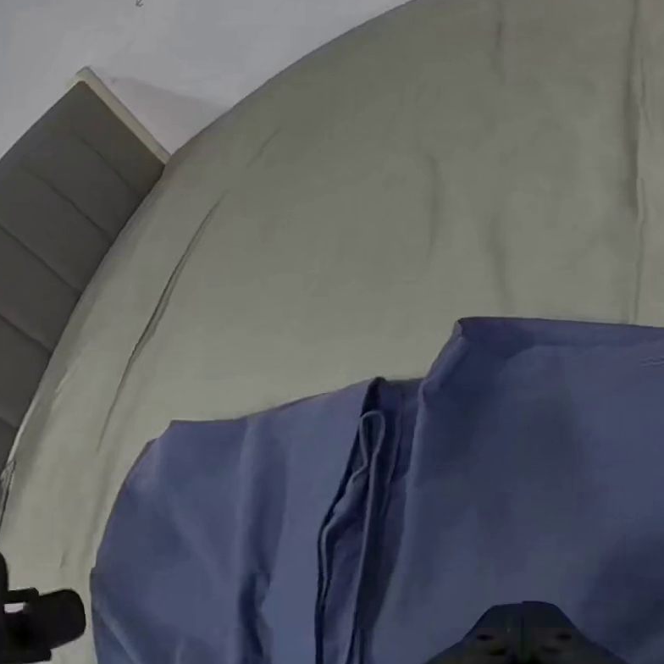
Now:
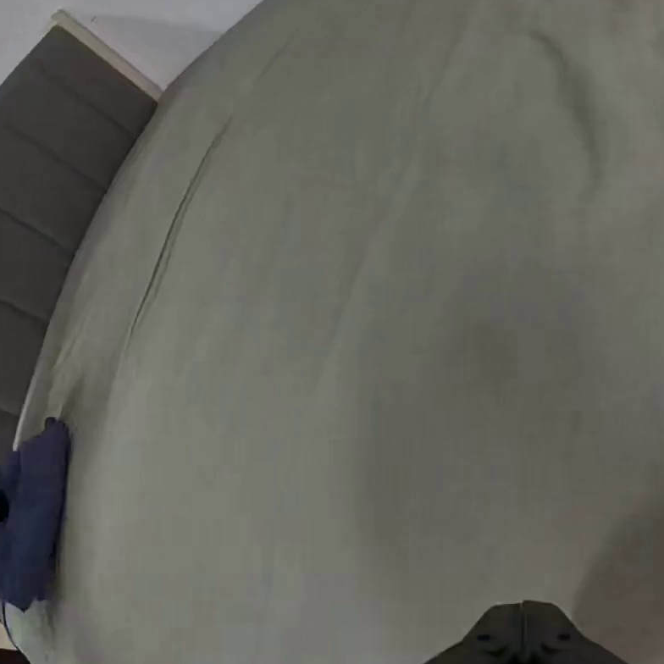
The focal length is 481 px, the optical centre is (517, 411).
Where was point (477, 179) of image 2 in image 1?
[363, 262]
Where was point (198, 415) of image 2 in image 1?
[175, 415]
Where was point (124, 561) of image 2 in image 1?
[105, 524]
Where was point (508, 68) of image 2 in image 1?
[402, 181]
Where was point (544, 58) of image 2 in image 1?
[424, 174]
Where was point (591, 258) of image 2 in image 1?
[411, 311]
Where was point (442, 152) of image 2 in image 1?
[349, 243]
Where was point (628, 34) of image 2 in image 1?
[481, 153]
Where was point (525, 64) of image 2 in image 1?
[412, 178]
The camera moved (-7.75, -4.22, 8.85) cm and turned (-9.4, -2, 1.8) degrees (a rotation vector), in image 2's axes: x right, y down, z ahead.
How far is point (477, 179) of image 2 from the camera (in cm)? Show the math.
In image 1: (363, 262)
Lens distortion: too large to triangulate
Depth by eye ~ 19.2 cm
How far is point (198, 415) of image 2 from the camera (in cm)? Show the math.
In image 1: (175, 415)
Lens distortion: too large to triangulate
Depth by eye ~ 22.7 cm
